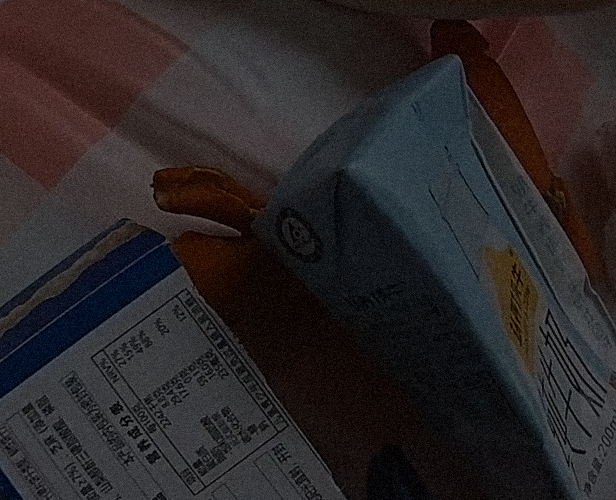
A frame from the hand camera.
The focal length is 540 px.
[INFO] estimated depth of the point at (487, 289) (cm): 9
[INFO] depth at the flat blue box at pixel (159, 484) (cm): 9
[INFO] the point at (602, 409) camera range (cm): 11
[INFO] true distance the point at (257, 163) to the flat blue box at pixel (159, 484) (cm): 8
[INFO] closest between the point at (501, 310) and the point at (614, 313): point at (501, 310)
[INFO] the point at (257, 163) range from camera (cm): 14
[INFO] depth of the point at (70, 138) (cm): 12
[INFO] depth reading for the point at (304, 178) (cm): 9
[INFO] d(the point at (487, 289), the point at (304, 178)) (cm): 4
